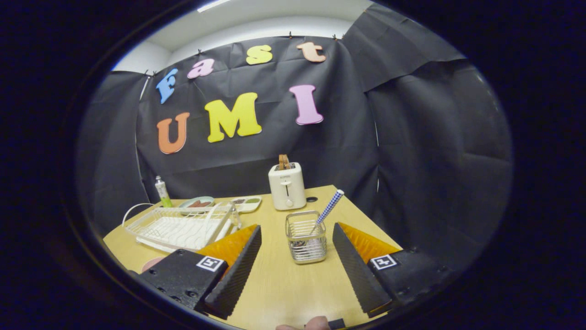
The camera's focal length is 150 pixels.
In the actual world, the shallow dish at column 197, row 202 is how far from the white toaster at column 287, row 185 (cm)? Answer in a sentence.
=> My estimate is 53.5 centimeters.
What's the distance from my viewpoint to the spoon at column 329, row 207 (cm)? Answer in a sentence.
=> I'd say 25.6 centimeters.
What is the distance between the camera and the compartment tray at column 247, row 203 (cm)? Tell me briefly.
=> About 60.6 centimeters from the camera.
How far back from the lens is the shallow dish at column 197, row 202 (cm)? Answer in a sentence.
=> That's 63.6 centimeters.
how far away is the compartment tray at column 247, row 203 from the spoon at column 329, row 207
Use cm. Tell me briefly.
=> Around 45.6 centimeters, point to point.
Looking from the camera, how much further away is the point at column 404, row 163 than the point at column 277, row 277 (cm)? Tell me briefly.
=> Around 42.2 centimeters, I think.
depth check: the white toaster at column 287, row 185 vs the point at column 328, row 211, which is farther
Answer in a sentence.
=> I'd go with the white toaster at column 287, row 185.
